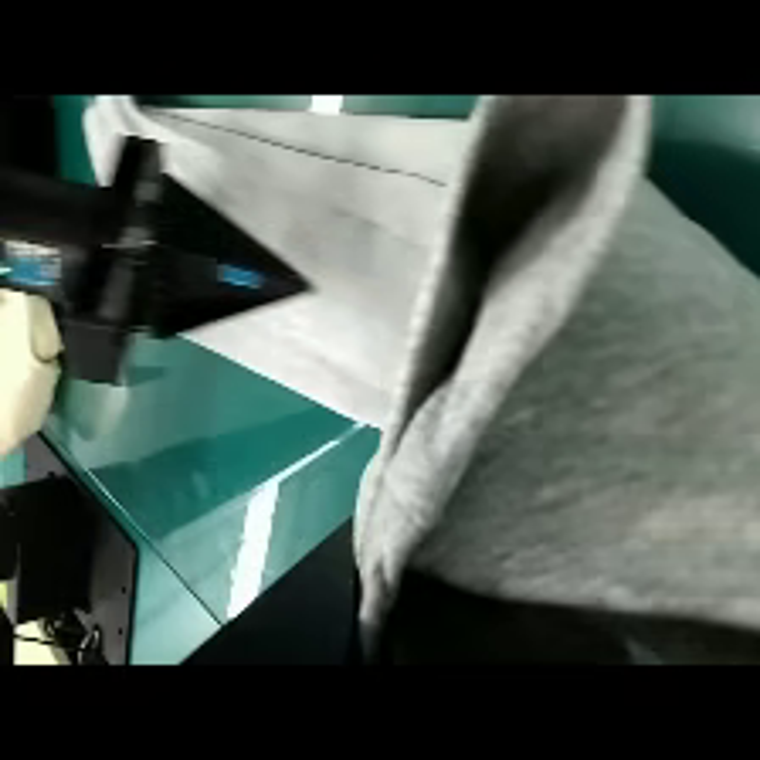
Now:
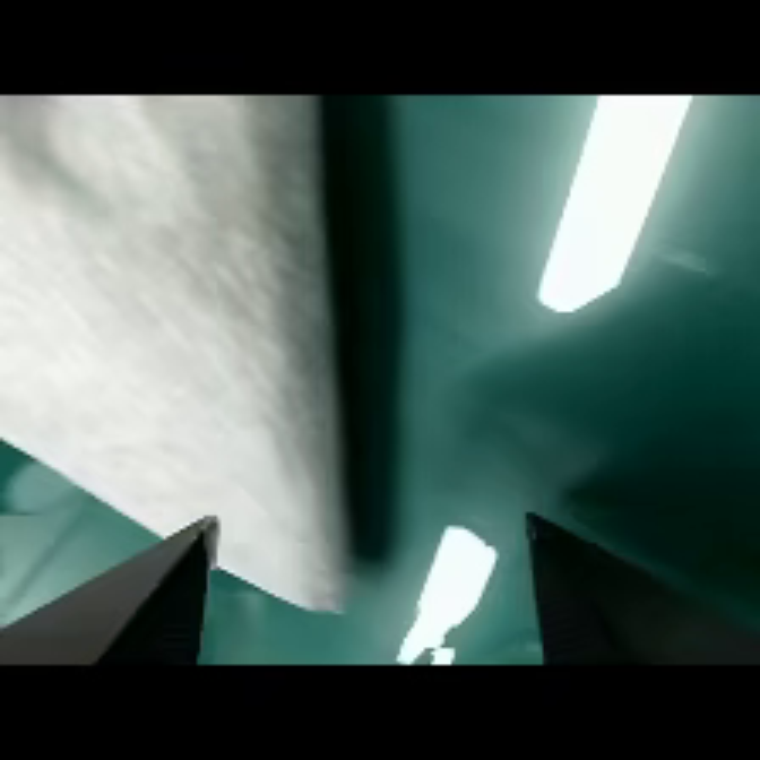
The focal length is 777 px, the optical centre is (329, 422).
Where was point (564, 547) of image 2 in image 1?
on the gripper
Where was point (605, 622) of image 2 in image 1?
on the gripper
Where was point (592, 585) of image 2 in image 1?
on the gripper
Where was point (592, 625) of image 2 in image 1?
on the gripper
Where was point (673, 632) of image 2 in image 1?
on the gripper
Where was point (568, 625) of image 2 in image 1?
on the gripper
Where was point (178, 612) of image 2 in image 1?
on the gripper
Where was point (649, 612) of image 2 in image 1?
on the gripper
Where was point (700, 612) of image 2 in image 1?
on the gripper
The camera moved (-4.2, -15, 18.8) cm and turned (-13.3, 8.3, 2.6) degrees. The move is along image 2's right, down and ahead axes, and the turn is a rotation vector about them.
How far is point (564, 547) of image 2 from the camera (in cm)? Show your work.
Match in image 1: it moves with the camera, so can't triangulate
Depth by eye ~ 14.9 cm
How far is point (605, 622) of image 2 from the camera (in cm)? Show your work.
Match in image 1: it moves with the camera, so can't triangulate
Depth by eye ~ 13.3 cm
